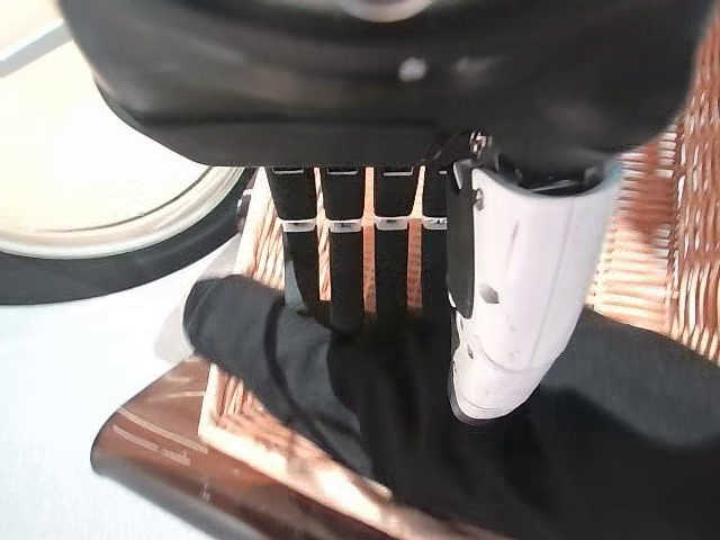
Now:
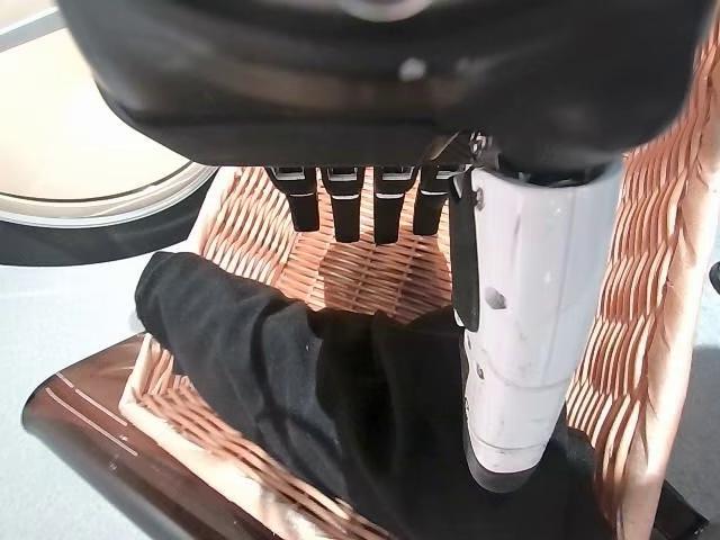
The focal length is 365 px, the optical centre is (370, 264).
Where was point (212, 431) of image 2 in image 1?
[301, 443]
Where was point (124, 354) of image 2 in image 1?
[187, 378]
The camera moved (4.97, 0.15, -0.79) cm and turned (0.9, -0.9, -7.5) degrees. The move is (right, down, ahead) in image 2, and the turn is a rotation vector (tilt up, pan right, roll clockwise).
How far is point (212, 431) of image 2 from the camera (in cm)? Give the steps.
Same point in image 1: (301, 443)
Lens distortion: small
Without the rotation = (301, 443) rotated by (-0.9, 0.9, 7.5) degrees = (283, 439)
Shift in x = 283 - 212 = 71 px
Pixels from centre = 283 - 370 = -87 px
Depth = (focal length · move right - pixels from centre · move ahead) / shift = (365 · 4.97 - (-87) · (-0.79)) / 71 = (1814.05 - 68.73) / 71 = 1745.32 / 71 = 24.6 cm
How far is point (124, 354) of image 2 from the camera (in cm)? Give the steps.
Same point in image 1: (187, 378)
Lens distortion: small
Without the rotation = (187, 378) rotated by (-0.9, 0.9, 7.5) degrees = (180, 359)
Shift in x = 180 - 124 = 56 px
Pixels from centre = 180 - 370 = -190 px
Depth = (focal length · move right - pixels from centre · move ahead) / shift = (365 · 4.97 - (-190) · (-0.79)) / 56 = (1814.05 - 150.1) / 56 = 1663.95 / 56 = 29.7 cm
